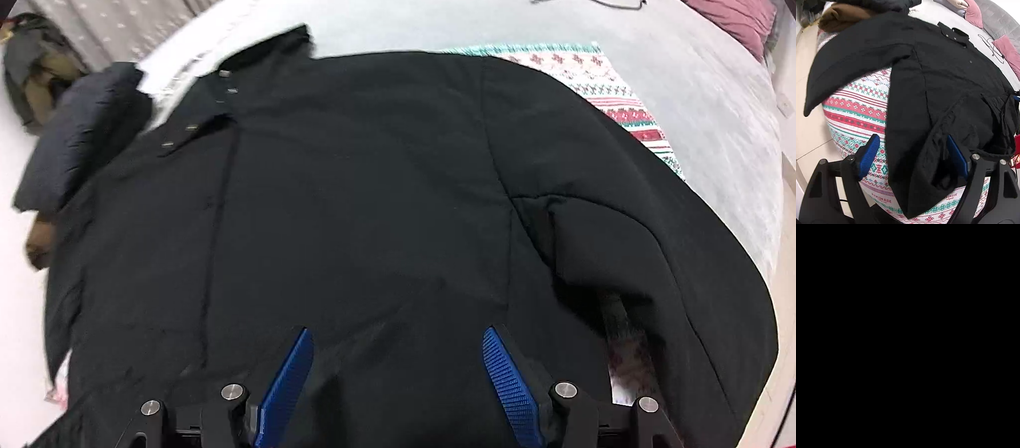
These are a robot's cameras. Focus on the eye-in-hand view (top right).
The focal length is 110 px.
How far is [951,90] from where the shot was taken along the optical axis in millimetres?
246

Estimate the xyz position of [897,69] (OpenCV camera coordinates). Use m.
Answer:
(-0.025, -0.095, 0.219)

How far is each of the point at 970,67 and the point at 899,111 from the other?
344mm

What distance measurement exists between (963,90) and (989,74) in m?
0.287

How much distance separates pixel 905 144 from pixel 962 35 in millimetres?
598

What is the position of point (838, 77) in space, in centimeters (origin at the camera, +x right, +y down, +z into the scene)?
(-12.5, -6.0, 15.1)

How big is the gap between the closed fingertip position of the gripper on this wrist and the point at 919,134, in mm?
53

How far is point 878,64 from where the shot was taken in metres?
0.191

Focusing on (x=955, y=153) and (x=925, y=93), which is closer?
(x=955, y=153)

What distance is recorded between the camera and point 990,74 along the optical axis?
376 mm

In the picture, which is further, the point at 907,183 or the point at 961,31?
the point at 961,31

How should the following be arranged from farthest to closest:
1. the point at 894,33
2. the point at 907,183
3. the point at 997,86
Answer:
1. the point at 997,86
2. the point at 894,33
3. the point at 907,183

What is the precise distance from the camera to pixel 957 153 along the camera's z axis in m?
0.080

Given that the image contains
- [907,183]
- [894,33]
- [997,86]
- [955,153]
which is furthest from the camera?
[997,86]

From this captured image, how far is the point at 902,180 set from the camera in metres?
0.144

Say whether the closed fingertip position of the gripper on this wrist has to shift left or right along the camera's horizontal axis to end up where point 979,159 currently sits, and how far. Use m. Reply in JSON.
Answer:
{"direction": "right", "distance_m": 0.047}

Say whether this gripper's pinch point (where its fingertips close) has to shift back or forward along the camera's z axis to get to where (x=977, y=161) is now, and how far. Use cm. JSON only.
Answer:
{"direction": "back", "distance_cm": 7.1}

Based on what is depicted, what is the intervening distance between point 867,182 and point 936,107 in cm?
20.0

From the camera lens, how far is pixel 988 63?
40.6 centimetres

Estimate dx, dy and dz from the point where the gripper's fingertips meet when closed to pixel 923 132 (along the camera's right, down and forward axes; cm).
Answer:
(2.1, 0.5, 5.5)

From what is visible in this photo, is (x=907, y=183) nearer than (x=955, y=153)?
No

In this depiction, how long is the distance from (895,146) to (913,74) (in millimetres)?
156

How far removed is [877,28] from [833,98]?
0.183 m

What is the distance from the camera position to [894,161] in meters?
0.153

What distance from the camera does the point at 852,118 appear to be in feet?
0.515

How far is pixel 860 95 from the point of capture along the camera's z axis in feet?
0.569

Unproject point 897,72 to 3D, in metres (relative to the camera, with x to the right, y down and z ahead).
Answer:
(-0.022, -0.084, 0.217)
